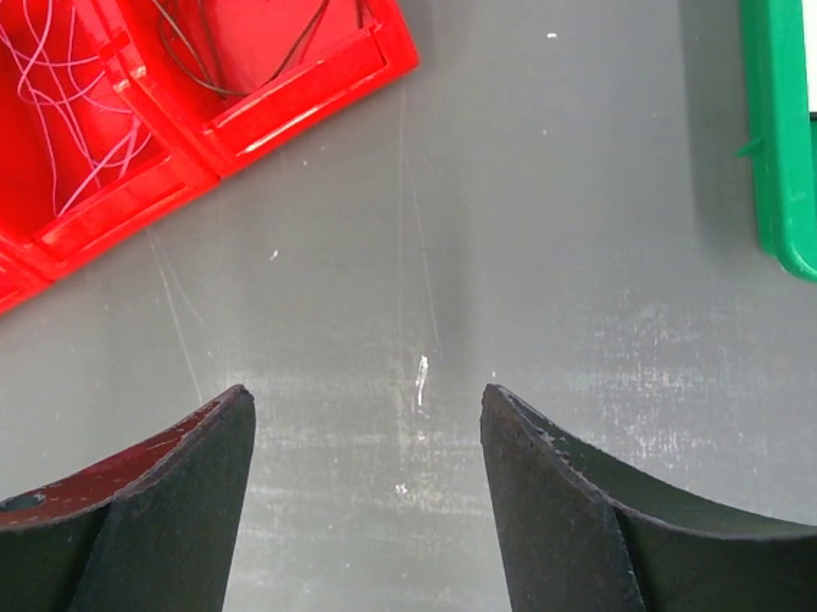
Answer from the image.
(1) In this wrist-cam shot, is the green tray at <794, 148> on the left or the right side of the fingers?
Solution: right
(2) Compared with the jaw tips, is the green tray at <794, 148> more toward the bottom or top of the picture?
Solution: top
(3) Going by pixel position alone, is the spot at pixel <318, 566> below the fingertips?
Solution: yes
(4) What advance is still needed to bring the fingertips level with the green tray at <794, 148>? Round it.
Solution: 0.10 m
